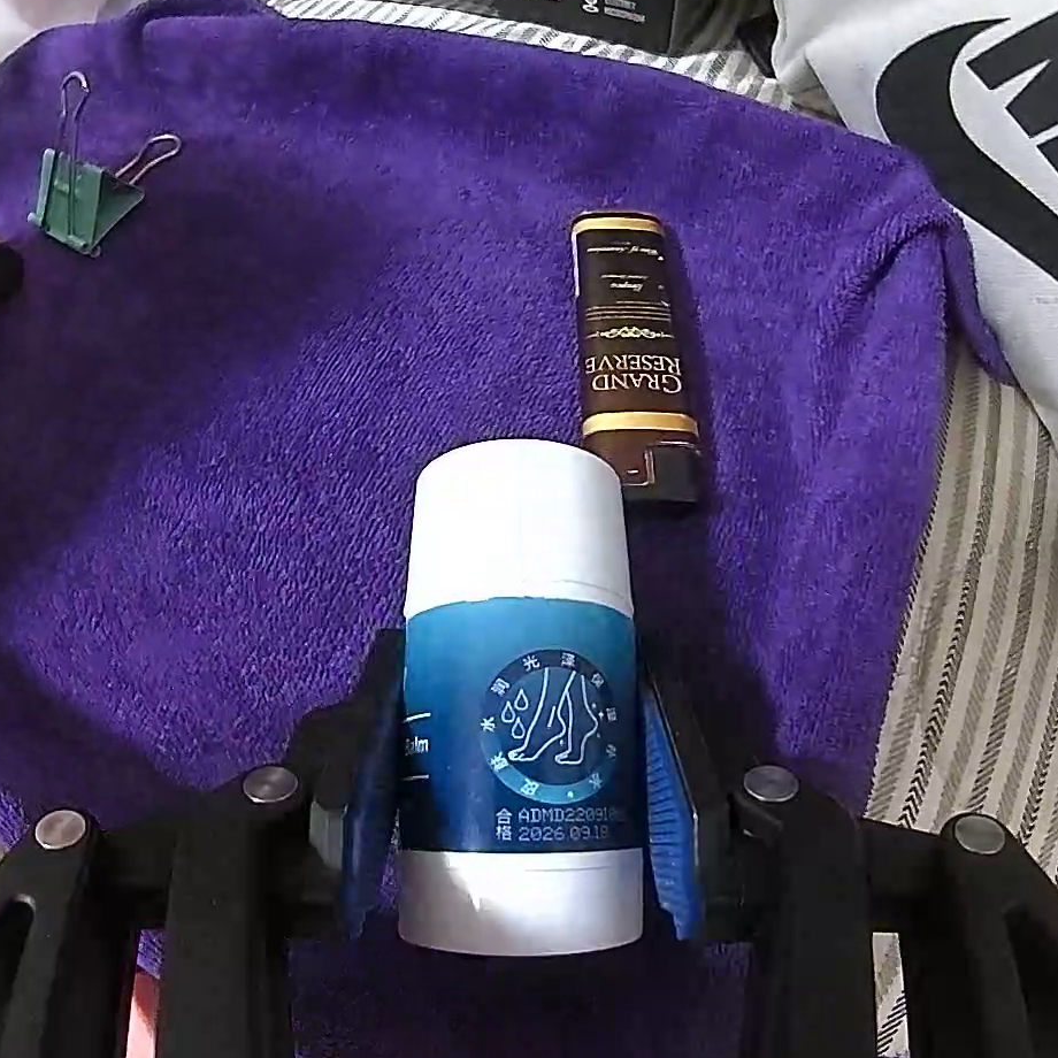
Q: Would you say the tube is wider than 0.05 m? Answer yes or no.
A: No
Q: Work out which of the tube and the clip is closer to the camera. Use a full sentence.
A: Out of the tube and the clip, closest to the camera is the tube.
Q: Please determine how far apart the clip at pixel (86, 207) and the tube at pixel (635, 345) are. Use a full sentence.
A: The distance separating the clip and the tube is roughly 0.164 m.
